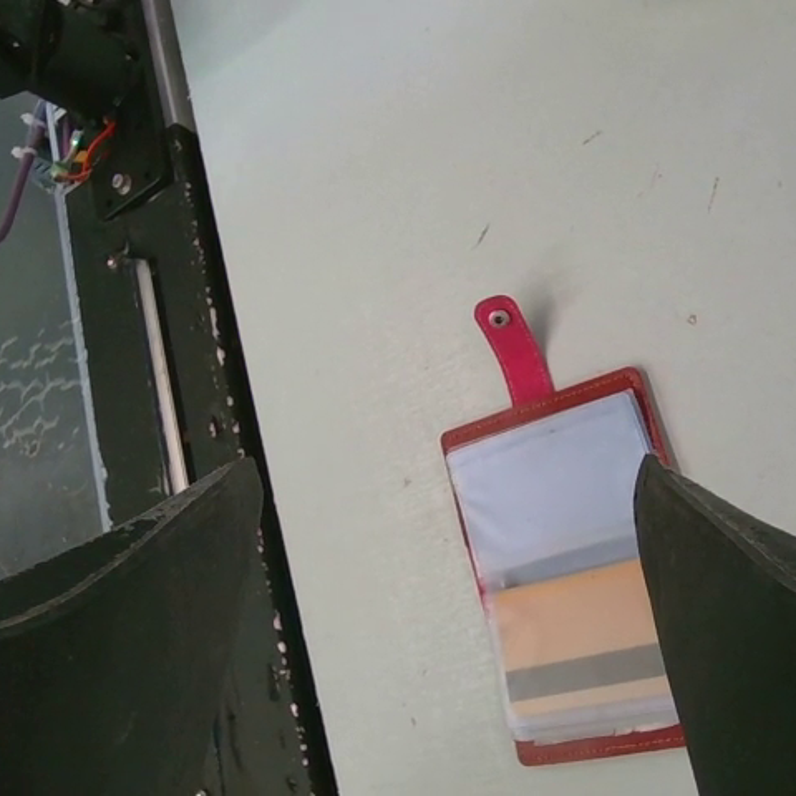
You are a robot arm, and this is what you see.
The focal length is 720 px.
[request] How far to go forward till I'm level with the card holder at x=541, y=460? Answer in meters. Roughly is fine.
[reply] 0.10
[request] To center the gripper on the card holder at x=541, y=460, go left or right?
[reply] right
